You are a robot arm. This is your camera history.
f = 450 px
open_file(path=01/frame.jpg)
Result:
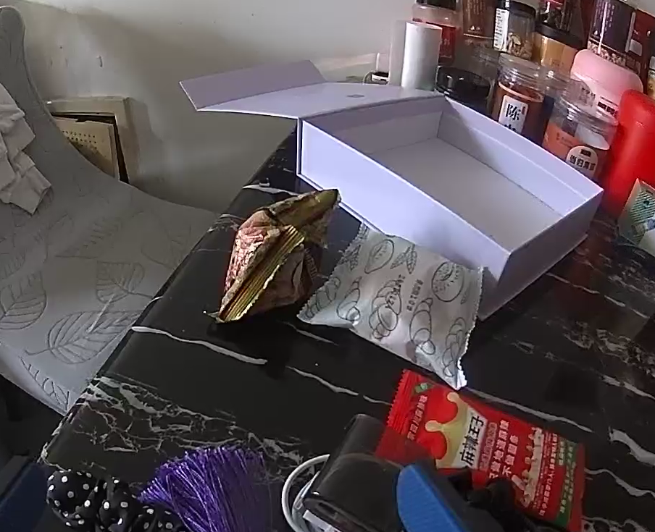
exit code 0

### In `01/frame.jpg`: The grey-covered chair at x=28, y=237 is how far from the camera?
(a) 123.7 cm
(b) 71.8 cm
(b) 71.8 cm

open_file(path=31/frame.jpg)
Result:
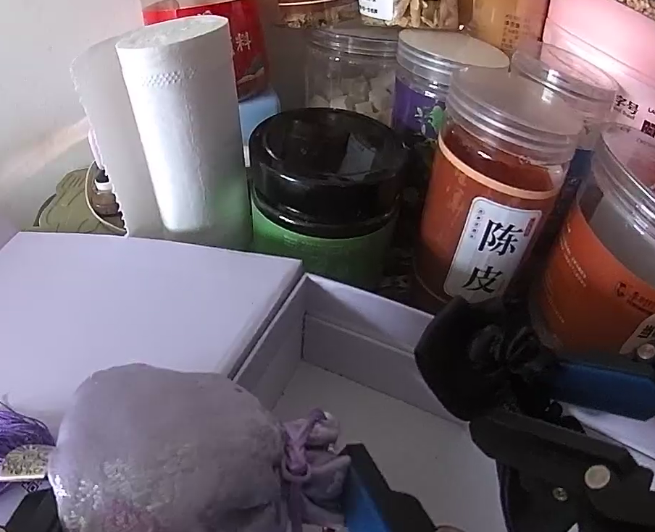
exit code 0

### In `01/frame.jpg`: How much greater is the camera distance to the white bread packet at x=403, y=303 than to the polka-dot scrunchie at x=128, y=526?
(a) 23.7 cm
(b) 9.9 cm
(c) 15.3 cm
(b) 9.9 cm

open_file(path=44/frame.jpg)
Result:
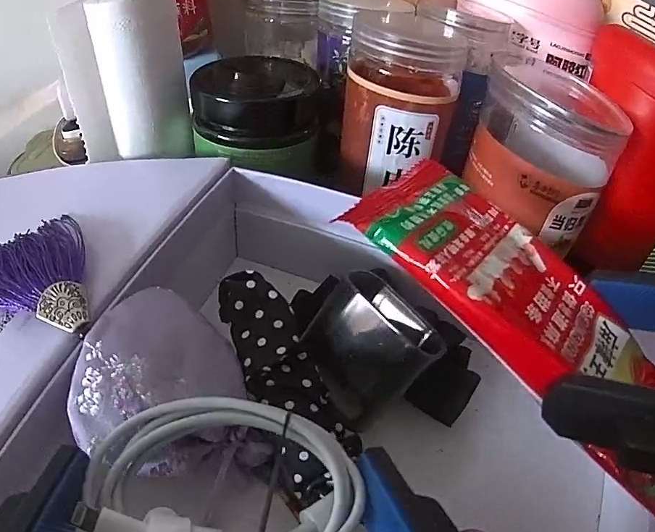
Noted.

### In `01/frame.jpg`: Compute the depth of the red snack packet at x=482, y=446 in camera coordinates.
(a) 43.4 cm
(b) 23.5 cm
(b) 23.5 cm

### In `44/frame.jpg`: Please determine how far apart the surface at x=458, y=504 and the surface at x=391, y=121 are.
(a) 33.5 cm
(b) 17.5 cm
(b) 17.5 cm

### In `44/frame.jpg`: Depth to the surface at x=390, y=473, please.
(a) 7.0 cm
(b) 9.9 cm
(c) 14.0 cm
(b) 9.9 cm

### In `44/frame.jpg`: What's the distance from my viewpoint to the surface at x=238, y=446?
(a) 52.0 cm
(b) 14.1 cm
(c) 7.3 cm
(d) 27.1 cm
(b) 14.1 cm

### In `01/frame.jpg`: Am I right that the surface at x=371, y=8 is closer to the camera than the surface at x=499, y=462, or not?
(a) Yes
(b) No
(b) No

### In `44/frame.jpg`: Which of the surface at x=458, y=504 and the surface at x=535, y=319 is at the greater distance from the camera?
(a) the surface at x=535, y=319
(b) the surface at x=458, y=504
(b) the surface at x=458, y=504

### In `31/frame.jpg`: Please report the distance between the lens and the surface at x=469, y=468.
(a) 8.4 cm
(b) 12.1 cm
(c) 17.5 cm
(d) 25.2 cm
(c) 17.5 cm

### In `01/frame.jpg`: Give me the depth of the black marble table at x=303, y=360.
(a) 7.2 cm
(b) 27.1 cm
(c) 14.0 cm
(b) 27.1 cm

